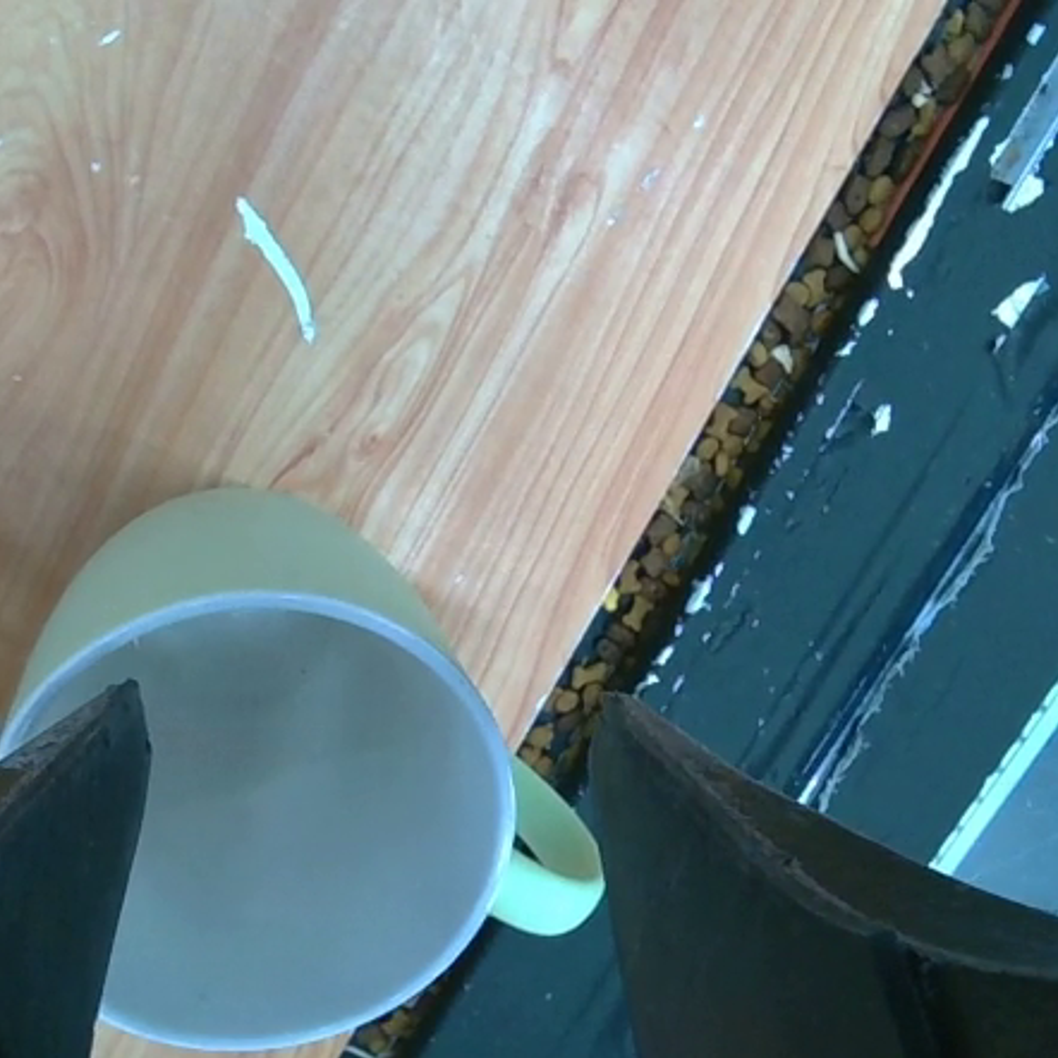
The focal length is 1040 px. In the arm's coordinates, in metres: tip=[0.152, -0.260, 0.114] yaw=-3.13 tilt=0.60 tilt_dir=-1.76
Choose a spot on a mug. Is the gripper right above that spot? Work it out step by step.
Mug: pixel (348, 795)
Where the gripper would land: (307, 525)
Offset right in the image ≈ 0.003 m
Offset up in the image ≈ -0.037 m
Image right, in the arm's axes = (cos(yaw), sin(yaw)) = (cos(-3.13), sin(-3.13)) = (-1.000, -0.012)
Image up, in the arm's axes = (-sin(yaw), cos(yaw)) = (0.012, -1.000)
Move = offset right · image right + offset up · image up = 0.003 · (-1.000, -0.012) + (-0.037) · (0.012, -1.000) = (-0.003, 0.037) m
Goal = tip + move = (0.152, -0.260) + (-0.003, 0.037) = (0.149, -0.223) m
Length of the move = √((-0.003)² + 0.037²) = 0.037 m
Lined up (within 0.02 m)? 0.037 ≥ 0.02, so no
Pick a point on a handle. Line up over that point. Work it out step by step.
Handle: pixel (551, 886)
Where the gripper would land: (307, 525)
Offset right in the image ≈ 0.037 m
Offset up in the image ≈ -0.047 m
Image right, in the arm's axes = (cos(yaw), sin(yaw)) = (cos(-3.13), sin(-3.13)) = (-1.000, -0.012)
Image up, in the arm's axes = (-sin(yaw), cos(yaw)) = (0.012, -1.000)
Move = offset right · image right + offset up · image up = 0.037 · (-1.000, -0.012) + (-0.047) · (0.012, -1.000) = (-0.038, 0.047) m
Goal = tip + move = (0.152, -0.260) + (-0.038, 0.047) = (0.114, -0.213) m
Length of the move = √((-0.038)² + 0.047²) = 0.060 m
Lined up already (within 0.02 m)? 0.060 ≥ 0.02, so no
